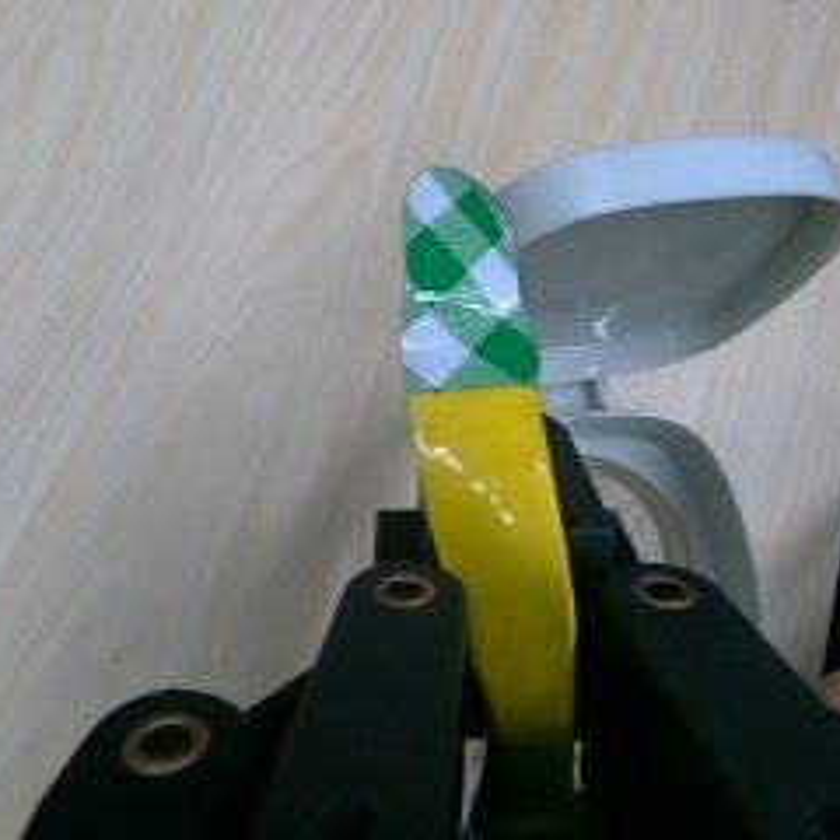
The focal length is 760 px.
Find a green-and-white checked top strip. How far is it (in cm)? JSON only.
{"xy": [467, 341], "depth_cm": 9.1}
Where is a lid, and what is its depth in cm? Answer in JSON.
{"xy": [673, 232], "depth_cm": 14.4}
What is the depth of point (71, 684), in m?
0.250
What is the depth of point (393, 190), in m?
0.316
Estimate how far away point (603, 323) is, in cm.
17.9
